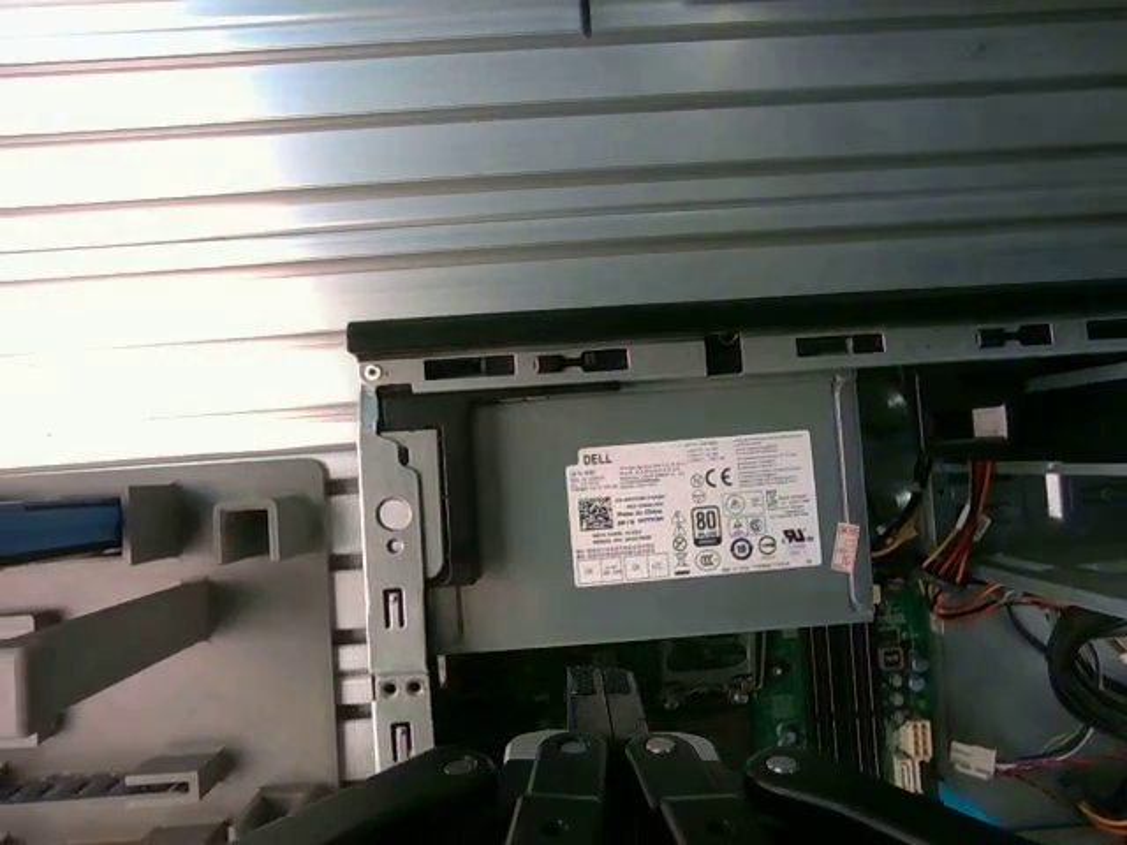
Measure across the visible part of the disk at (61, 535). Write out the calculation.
Real size ≈ 2.2 cm
Endpoints: (60, 502), (62, 554)
Size in the image = √((62 - 60)² + (554 - 502)²) = 52 px
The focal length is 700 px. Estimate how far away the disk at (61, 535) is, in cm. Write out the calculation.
Depth = focal length × real size / size in the image = 700 × 2.2 / 52 = 29.6 cm
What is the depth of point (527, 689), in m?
0.347
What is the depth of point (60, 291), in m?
0.372
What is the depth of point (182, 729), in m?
0.358
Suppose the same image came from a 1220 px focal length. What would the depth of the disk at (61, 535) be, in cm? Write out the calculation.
Depth = focal length × real size / size in the image = 1220 × 2.2 / 52 = 51.6 cm
